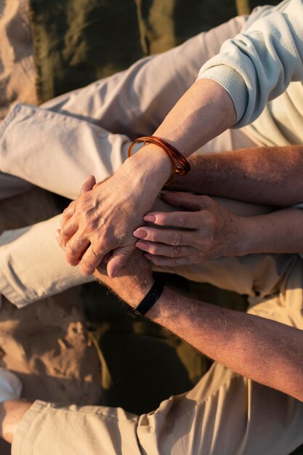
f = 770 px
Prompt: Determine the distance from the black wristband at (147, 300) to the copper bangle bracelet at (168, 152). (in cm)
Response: 19.7

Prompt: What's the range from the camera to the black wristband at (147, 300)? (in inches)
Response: 38.9

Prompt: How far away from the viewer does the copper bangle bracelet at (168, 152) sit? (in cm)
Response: 91.9

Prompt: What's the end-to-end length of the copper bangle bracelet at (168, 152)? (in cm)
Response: 7.3

